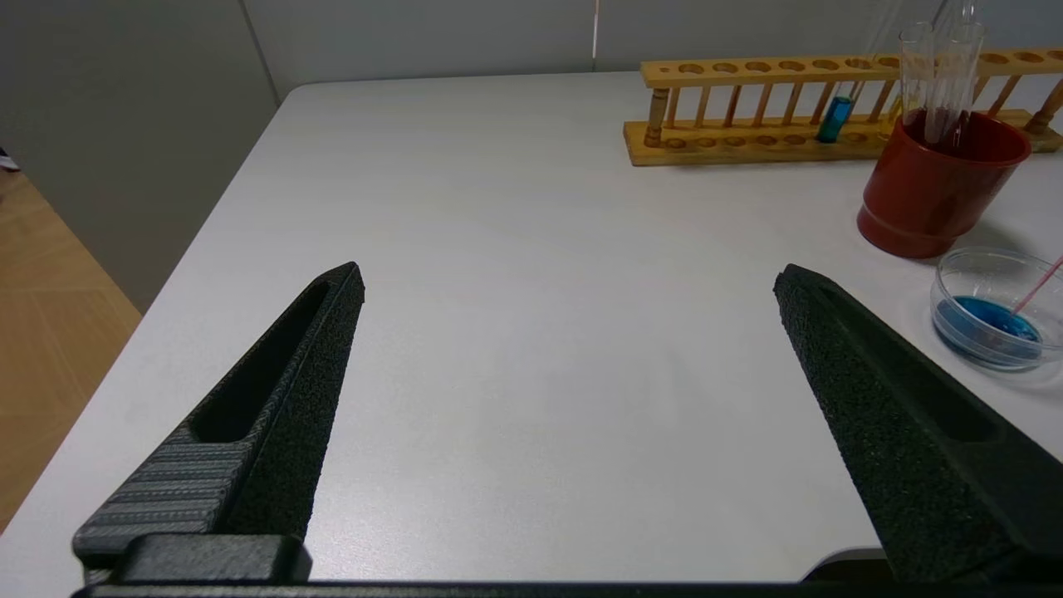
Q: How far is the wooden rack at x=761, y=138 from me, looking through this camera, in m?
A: 0.445 m
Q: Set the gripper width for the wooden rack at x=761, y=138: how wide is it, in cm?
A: 8.0 cm
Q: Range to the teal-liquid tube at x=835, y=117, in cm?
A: 43.0 cm
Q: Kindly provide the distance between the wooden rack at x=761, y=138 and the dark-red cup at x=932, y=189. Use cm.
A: 14.8 cm
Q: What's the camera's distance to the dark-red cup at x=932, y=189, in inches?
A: 12.7 in
